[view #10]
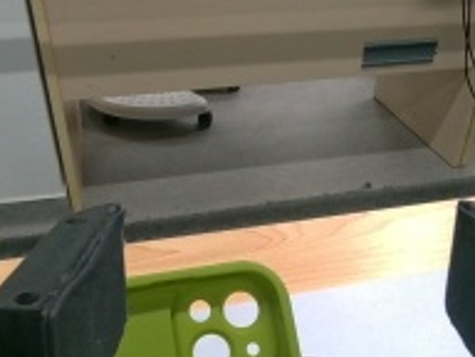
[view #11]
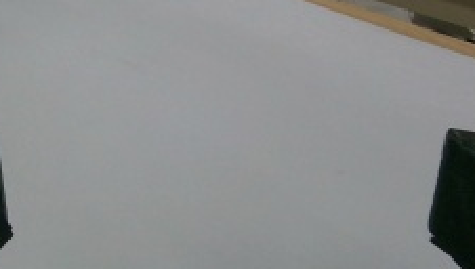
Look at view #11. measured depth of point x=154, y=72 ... 0.30 m
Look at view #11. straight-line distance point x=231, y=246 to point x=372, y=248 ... 0.06 m
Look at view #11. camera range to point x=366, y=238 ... 0.22 m
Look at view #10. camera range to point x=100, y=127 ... 1.93 m
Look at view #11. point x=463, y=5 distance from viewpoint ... 1.37 m
